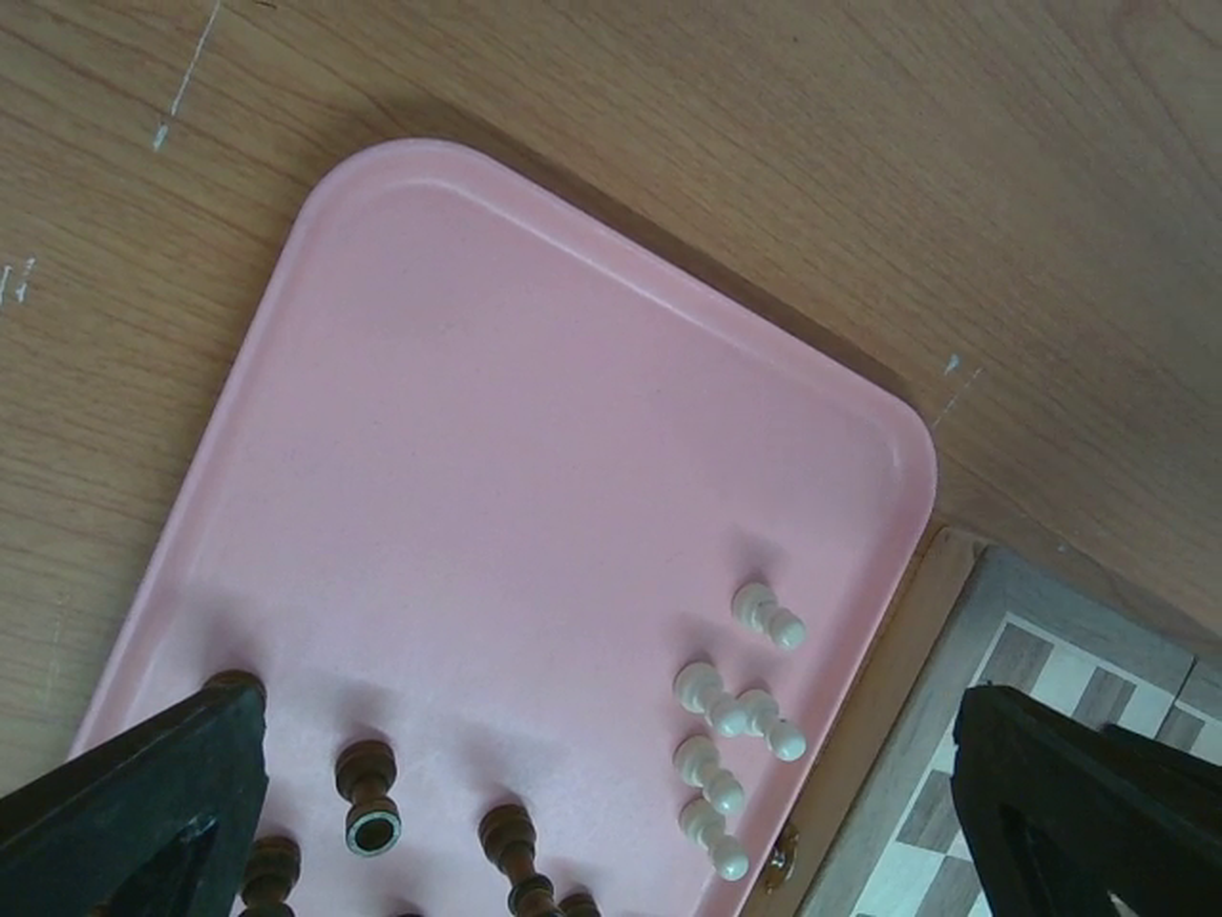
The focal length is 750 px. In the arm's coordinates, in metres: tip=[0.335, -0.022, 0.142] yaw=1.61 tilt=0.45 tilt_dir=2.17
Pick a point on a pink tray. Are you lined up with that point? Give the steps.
Pink tray: at (503, 459)
Going straight down, the gripper lands at: (439, 503)
Error right in the image ≈ 0.018 m
Error up in the image ≈ 0.011 m
Image right, in the arm's axes = (cos(yaw), sin(yaw)) = (cos(1.61), sin(1.61)) = (-0.039, 0.999)
Image up, in the arm's axes = (-sin(yaw), cos(yaw)) = (-0.999, -0.039)
Move = error right × image right + error up × image up = 0.018 × (-0.039, 0.999) + 0.011 × (-0.999, -0.039) = (-0.012, 0.018) m
New position = tip + move = (0.335, -0.022) + (-0.012, 0.018) = (0.323, -0.004) m
Distance to move = √((-0.012)² + 0.018²) = 0.022 m
Lined up (within 0.02 m)? 0.022 ≥ 0.02, so no
